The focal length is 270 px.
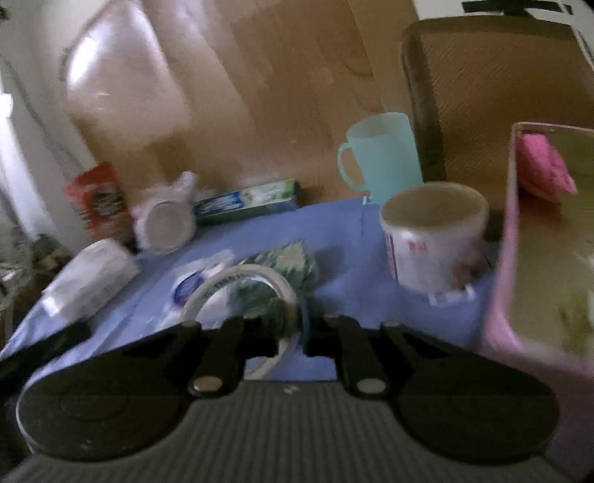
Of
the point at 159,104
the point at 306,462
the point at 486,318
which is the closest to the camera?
the point at 306,462

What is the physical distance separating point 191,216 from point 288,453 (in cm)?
43.1

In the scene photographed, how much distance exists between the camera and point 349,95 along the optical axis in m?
0.355

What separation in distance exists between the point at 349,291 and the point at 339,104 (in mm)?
282

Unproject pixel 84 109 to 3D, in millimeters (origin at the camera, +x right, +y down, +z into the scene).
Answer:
(-498, -316, 481)

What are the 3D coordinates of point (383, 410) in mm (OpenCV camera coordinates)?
(20, 36, 48)

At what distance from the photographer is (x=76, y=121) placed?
506mm

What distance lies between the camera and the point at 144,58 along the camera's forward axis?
15.36 inches

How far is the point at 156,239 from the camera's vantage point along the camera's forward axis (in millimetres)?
404

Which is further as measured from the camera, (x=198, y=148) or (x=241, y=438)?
(x=198, y=148)

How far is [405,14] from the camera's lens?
10.03 inches

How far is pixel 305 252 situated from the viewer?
9.88 inches

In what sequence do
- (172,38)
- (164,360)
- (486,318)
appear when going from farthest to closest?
(172,38)
(486,318)
(164,360)

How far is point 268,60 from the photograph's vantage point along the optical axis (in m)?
0.353

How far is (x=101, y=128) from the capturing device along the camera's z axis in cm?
50.8

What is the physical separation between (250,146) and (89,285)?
13.42 inches

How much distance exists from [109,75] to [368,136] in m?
0.542

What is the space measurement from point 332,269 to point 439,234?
115mm

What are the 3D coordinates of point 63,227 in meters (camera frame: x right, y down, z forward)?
(-0.653, -0.035, 0.606)

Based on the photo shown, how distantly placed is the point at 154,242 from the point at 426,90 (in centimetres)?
45.4

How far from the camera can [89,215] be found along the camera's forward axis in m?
0.406

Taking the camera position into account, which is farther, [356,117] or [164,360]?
[356,117]

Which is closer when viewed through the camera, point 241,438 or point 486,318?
point 241,438
